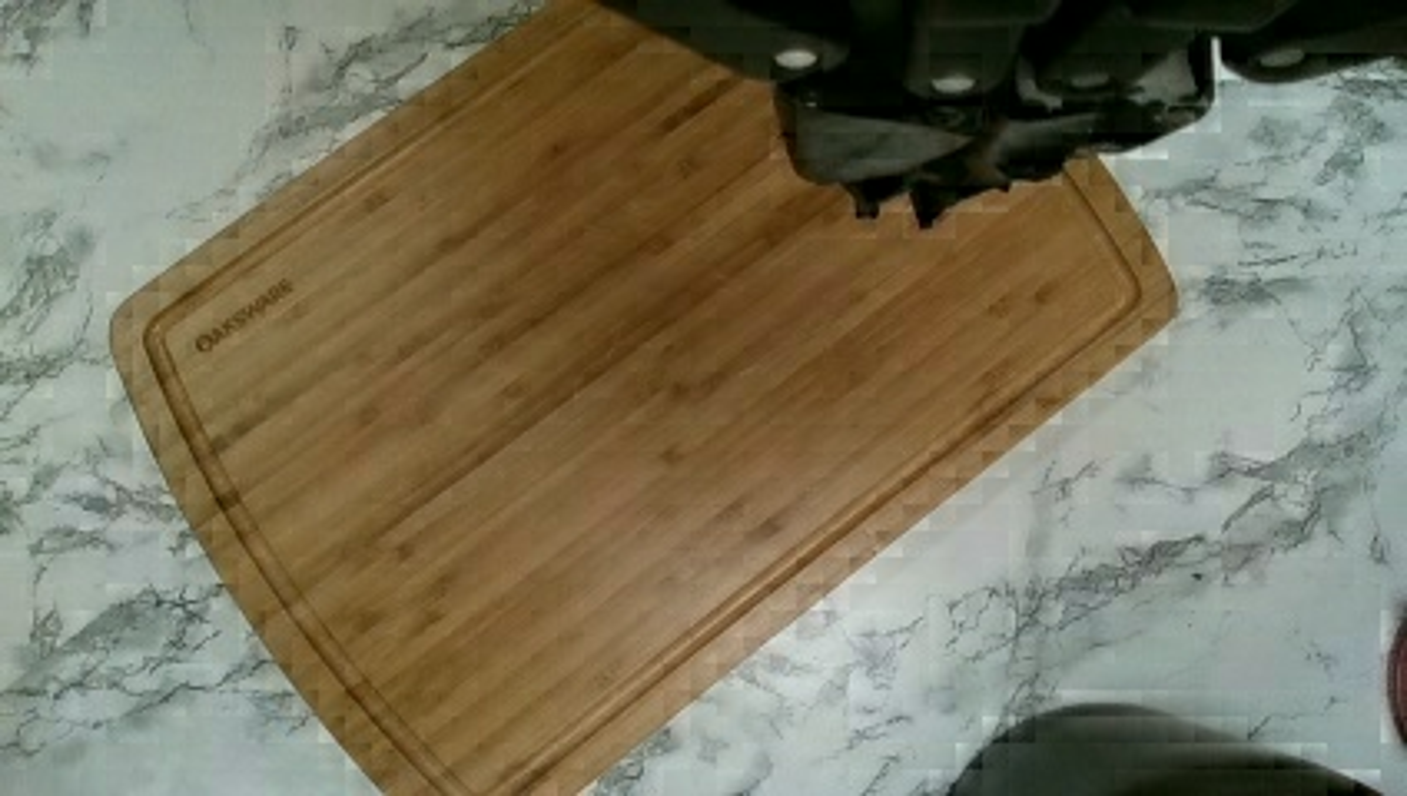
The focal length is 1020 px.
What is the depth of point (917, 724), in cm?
45.0
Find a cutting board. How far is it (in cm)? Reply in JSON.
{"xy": [632, 412], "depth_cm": 45.1}
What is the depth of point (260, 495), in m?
0.45
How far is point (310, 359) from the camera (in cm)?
46.0
